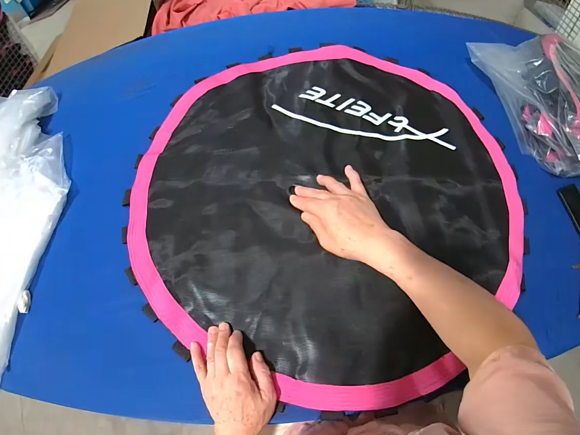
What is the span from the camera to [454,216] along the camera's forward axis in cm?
46.7

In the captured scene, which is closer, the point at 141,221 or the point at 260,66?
the point at 141,221

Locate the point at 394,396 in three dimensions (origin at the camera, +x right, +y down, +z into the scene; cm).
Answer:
(14.2, 24.5, 36.7)

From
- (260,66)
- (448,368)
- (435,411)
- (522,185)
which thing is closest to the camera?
(448,368)

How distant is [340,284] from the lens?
438 mm

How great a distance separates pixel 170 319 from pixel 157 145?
33.7 cm

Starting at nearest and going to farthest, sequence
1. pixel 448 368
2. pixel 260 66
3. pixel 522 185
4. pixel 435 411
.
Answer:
1. pixel 448 368
2. pixel 435 411
3. pixel 522 185
4. pixel 260 66

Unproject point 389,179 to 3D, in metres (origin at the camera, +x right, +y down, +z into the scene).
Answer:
(0.168, -0.066, 0.518)

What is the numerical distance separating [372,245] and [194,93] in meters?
0.490

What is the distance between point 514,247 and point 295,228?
1.230 feet

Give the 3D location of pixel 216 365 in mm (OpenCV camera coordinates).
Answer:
(-99, 192, 374)

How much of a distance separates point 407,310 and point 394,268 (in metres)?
0.094

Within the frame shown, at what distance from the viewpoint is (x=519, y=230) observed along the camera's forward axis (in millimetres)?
458

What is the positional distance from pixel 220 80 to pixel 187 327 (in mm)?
497

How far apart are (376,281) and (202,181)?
1.076ft

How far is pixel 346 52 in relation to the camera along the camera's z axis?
67.1 cm

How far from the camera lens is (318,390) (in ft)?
1.258

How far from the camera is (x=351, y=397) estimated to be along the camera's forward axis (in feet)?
1.227

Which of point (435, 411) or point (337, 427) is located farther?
point (435, 411)

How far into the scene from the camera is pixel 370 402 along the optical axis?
369 millimetres

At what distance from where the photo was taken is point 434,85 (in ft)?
1.968

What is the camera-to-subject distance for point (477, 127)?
55.9 cm

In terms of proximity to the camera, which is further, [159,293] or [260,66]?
[260,66]
